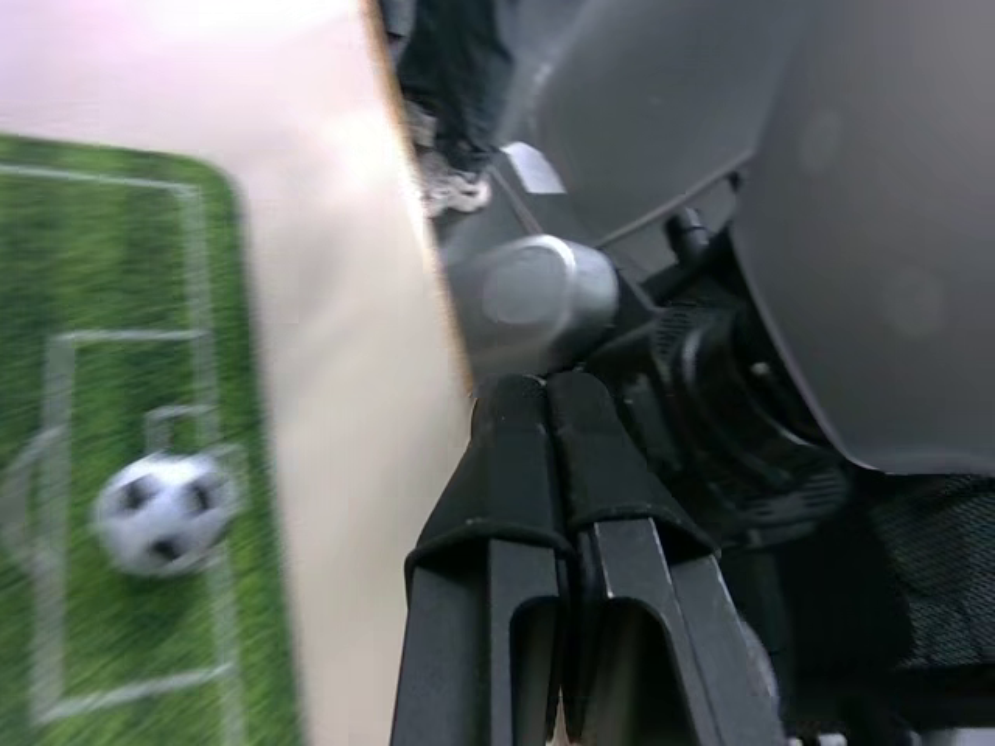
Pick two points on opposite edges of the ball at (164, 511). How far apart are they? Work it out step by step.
True size ≈ 2.3 cm
Endpoints: (163, 452), (167, 575)
Size in pixels = √((167 - 163)² + (575 - 452)²) = 123 px
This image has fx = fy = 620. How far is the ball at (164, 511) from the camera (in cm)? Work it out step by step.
Depth = focal length × true size / size in pixels = 620 × 2.3 / 123 = 11.6 cm
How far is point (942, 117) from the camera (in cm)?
16.9
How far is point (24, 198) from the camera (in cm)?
14.9
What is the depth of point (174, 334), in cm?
14.7
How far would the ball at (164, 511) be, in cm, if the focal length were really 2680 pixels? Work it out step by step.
Depth = focal length × true size / size in pixels = 2680 × 2.3 / 123 = 50.1 cm
